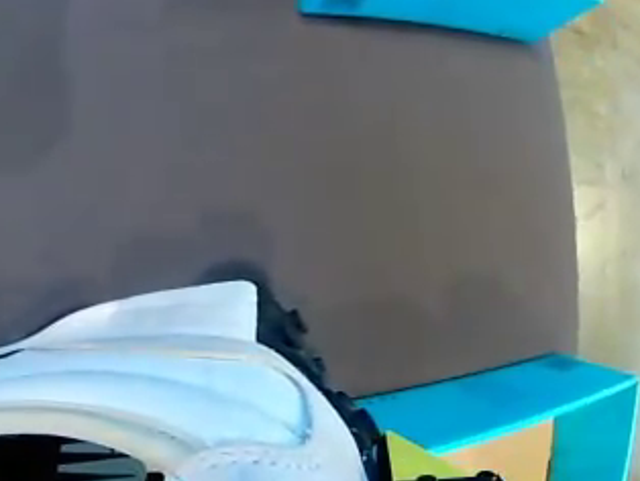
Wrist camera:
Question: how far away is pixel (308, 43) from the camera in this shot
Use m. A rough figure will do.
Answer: 0.41 metres

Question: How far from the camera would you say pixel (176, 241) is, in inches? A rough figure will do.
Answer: 15 inches

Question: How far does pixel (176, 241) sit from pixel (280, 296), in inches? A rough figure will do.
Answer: 4 inches

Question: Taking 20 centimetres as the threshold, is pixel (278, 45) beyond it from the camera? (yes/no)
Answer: yes

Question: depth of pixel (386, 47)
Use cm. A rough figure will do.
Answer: 43 centimetres

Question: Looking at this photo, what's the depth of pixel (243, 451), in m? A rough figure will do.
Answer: 0.07 metres

